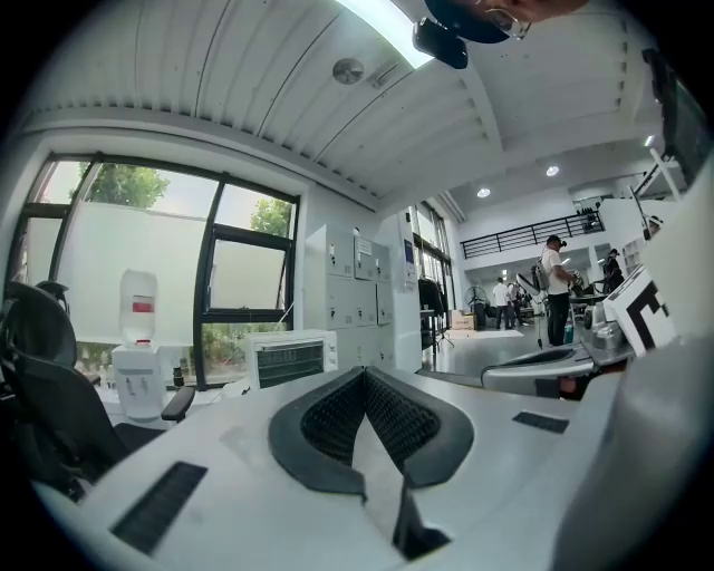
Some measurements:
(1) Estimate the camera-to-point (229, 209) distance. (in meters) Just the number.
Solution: 1.46
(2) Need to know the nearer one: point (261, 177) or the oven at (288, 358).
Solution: oven at (288, 358)
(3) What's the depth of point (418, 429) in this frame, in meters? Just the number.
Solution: 0.06
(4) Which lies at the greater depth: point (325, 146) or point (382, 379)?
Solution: point (325, 146)
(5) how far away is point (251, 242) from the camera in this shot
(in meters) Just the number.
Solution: 1.60
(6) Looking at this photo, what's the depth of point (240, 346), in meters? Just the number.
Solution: 1.44
